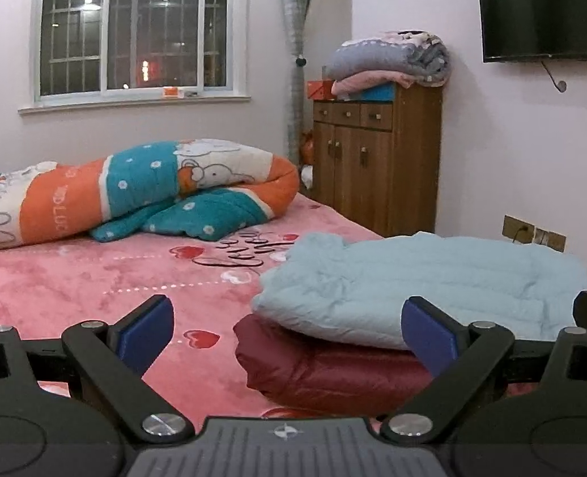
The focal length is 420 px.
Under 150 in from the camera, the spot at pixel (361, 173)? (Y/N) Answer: Y
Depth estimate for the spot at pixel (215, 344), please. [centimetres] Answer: about 58.8 cm
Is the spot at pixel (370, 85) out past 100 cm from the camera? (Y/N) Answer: Y
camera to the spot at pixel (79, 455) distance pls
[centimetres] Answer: about 5.0 cm
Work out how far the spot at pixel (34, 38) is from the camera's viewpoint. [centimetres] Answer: about 194.4 cm
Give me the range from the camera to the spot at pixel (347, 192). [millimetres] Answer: about 2198 mm
